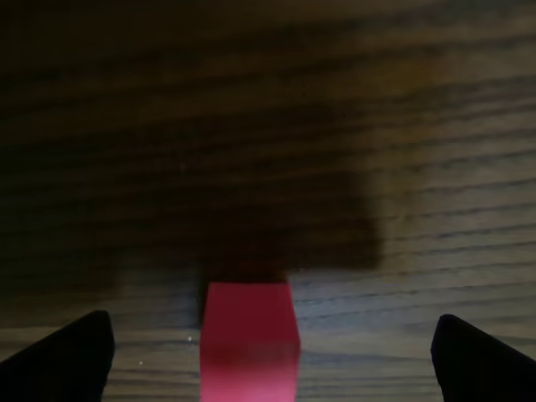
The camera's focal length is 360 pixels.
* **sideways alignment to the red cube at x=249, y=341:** 0.4 cm to the left
